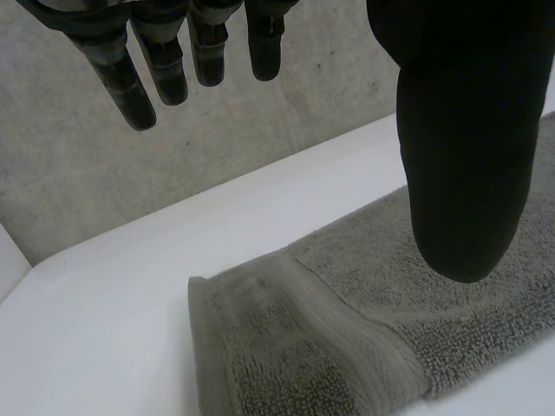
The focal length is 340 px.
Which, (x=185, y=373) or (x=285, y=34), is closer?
(x=185, y=373)

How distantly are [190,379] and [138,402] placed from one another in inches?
1.44

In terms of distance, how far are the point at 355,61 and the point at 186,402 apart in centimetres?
70.8

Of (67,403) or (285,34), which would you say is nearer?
(67,403)

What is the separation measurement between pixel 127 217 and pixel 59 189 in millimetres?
126

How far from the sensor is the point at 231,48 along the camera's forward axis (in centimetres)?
64.0

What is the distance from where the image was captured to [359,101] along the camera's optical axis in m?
0.749

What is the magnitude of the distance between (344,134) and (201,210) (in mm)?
361

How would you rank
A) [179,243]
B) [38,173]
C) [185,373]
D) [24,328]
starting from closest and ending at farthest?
1. [185,373]
2. [24,328]
3. [179,243]
4. [38,173]

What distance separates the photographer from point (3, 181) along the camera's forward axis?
1.938ft

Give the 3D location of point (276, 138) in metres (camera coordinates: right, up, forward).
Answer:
(-0.005, 0.153, 0.716)

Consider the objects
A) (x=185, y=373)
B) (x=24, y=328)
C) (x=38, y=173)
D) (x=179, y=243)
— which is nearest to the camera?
(x=185, y=373)

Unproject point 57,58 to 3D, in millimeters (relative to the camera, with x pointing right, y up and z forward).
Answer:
(-370, 256, 566)

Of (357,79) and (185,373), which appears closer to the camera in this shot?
(185,373)

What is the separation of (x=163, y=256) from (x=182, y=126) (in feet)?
0.994

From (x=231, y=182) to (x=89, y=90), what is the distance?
0.299 m

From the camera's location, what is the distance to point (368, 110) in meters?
0.761

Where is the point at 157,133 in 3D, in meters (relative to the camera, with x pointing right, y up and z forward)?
(-0.229, 0.146, 0.644)

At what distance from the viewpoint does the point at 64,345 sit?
325mm

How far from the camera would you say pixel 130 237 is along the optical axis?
1.891 feet

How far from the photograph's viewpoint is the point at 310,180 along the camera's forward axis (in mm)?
554

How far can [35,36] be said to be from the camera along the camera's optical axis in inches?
21.64

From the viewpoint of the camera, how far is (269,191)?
57.3 cm
